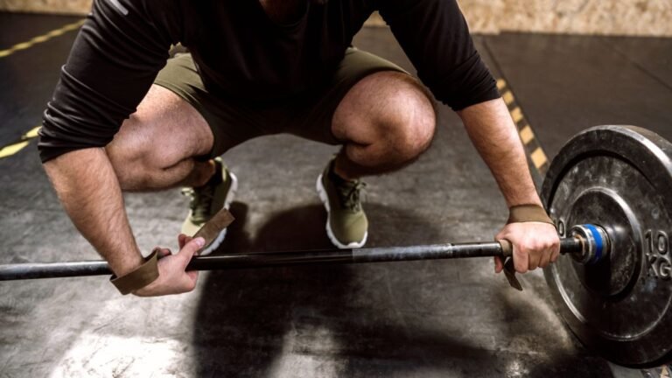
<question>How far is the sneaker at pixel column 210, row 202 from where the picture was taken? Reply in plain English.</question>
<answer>The sneaker at pixel column 210, row 202 lies at roughly 1.48 m from the camera.</answer>
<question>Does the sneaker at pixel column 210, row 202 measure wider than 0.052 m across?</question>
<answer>Yep</answer>
